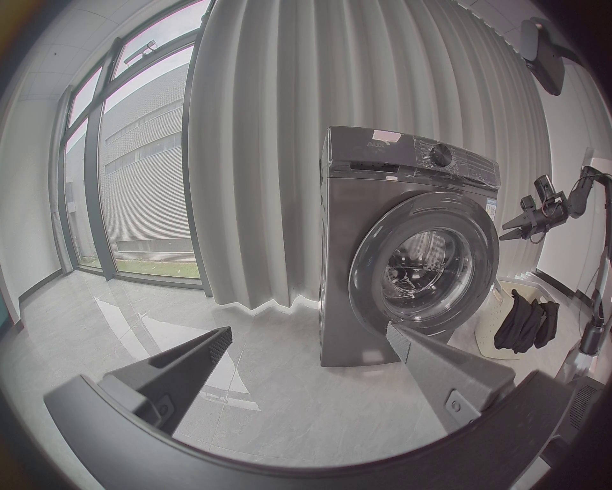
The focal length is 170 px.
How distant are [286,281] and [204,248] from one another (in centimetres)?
49.4

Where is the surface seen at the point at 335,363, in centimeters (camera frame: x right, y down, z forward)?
(12.1, 48.1, 58.0)

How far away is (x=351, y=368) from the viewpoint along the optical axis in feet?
1.927

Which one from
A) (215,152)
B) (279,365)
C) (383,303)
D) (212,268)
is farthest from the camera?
(212,268)

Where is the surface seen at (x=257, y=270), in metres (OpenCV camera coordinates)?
(-0.268, 0.142, 0.896)

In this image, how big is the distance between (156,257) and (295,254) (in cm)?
140.1

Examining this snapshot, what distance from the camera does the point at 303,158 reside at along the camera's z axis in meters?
0.743

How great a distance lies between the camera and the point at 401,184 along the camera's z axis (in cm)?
35.6

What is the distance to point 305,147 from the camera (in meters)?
0.720

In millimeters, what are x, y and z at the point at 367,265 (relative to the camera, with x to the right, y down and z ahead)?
(156, 51, 398)

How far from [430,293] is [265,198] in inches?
32.06

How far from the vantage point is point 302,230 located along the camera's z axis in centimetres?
85.9

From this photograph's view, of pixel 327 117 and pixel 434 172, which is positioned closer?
pixel 434 172

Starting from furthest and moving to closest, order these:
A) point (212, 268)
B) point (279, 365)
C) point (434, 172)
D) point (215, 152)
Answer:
point (212, 268)
point (215, 152)
point (279, 365)
point (434, 172)

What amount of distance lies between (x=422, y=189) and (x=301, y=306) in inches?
35.42

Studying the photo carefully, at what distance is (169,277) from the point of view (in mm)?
1233

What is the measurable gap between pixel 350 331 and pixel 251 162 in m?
0.838

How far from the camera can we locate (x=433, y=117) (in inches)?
23.30

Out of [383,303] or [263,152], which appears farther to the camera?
[263,152]

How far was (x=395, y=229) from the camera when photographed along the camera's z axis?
0.368 meters

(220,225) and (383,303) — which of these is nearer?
(383,303)

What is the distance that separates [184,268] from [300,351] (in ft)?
3.970

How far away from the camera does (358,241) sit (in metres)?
0.412
